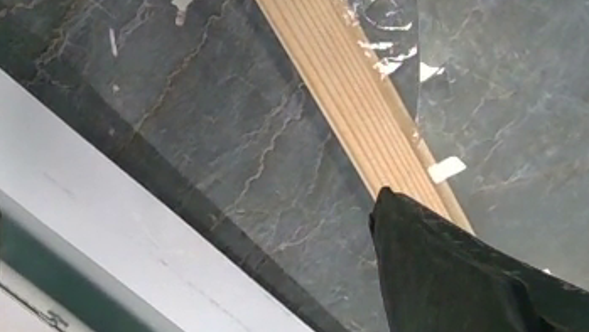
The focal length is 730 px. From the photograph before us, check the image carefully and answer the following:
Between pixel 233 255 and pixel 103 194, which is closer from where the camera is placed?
pixel 103 194

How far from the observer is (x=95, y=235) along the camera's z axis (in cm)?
19.9

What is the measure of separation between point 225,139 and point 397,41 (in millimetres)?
55

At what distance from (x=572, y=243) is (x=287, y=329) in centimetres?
9.1

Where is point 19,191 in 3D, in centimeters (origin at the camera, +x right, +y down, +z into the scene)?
(-7.4, 0.7, 19.0)

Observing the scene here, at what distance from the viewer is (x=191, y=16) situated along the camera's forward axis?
195 mm

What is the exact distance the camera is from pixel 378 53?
0.206 m

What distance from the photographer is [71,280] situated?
0.204 metres

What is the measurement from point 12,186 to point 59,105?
0.027 m

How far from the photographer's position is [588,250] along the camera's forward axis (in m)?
0.238

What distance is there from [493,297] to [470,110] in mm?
126

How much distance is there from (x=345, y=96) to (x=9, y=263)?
0.105 m

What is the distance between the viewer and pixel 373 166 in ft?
0.708

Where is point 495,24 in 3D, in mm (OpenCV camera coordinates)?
(54, -39, 207)

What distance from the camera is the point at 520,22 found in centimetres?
20.8

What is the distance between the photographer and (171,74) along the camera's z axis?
7.87 inches

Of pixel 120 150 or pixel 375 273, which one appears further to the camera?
pixel 375 273

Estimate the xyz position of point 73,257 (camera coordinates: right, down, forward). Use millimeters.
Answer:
(-62, 26, 201)

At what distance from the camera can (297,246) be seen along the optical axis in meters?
0.225

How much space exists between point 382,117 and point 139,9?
74 millimetres
